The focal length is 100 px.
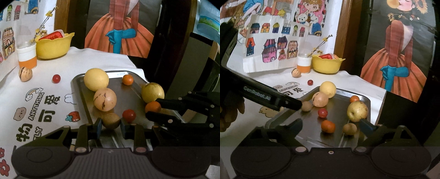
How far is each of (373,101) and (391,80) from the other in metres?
0.54

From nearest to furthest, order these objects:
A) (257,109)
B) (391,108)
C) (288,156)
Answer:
(288,156), (257,109), (391,108)

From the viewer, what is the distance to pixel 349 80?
58.0cm

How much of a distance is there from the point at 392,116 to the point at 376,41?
0.69 metres

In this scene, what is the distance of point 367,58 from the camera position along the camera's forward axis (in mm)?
806

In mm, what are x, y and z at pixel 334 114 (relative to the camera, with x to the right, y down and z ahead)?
(9, 51, 272)

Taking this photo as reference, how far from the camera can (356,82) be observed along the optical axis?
0.56m

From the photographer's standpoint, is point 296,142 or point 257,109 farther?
point 257,109

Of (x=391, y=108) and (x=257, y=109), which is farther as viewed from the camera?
(x=391, y=108)

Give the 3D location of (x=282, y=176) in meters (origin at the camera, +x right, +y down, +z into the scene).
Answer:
(-0.022, 0.037, 0.032)

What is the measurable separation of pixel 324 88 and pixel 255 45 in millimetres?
358

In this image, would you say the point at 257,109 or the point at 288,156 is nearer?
the point at 288,156

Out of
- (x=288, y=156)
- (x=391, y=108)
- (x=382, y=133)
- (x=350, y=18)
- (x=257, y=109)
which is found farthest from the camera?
(x=391, y=108)

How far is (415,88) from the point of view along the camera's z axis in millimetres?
653

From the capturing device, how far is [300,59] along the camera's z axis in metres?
0.52

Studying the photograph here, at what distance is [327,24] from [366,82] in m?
0.50

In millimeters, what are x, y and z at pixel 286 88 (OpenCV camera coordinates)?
(-172, -23, 365)

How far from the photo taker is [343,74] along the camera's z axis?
26.28 inches

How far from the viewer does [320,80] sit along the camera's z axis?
1.635 feet

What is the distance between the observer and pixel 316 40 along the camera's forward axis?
61.6 cm

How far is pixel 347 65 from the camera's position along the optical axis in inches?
32.10

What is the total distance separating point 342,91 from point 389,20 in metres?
0.77

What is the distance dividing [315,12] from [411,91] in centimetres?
94.1
